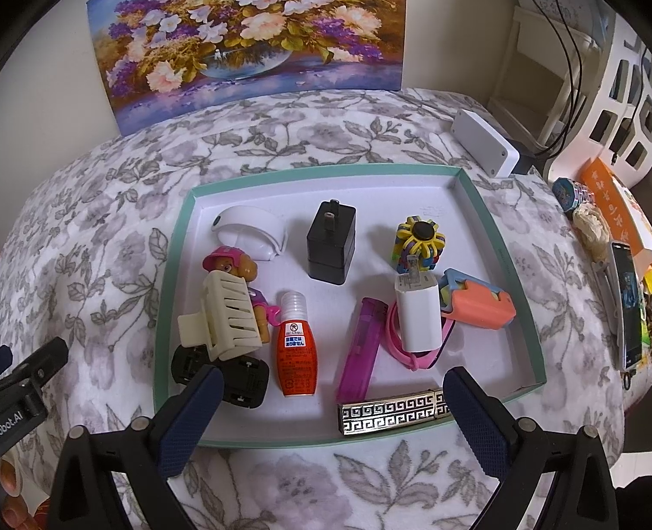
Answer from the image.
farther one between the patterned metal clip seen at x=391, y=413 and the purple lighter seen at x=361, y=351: purple lighter
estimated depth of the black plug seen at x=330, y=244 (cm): 17.6
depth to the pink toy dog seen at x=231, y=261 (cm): 19.1
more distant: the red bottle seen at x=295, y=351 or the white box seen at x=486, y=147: white box
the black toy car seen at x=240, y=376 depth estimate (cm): 15.5
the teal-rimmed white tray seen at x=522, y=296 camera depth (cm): 17.8
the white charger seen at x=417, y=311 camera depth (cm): 14.9
